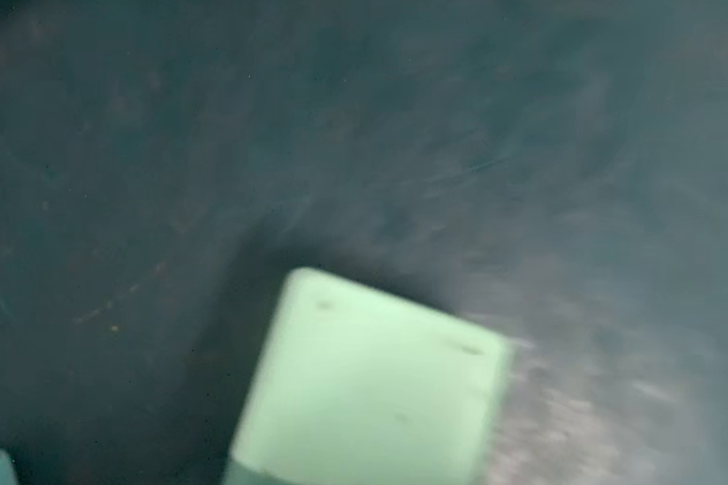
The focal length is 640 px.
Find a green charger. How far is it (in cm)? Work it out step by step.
Position in the image: (366, 437)
Endpoints: (244, 405), (483, 476)
Apparent size = sqrt((483 - 244)**2 + (476 - 405)**2) = 249 px
True size ~ 3.9 cm
Distance from the camera = focal length * true size / apparent size = 640 * 3.9 / 249 = 10.0 cm
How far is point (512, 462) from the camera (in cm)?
13.0
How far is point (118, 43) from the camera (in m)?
0.128
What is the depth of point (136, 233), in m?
0.128
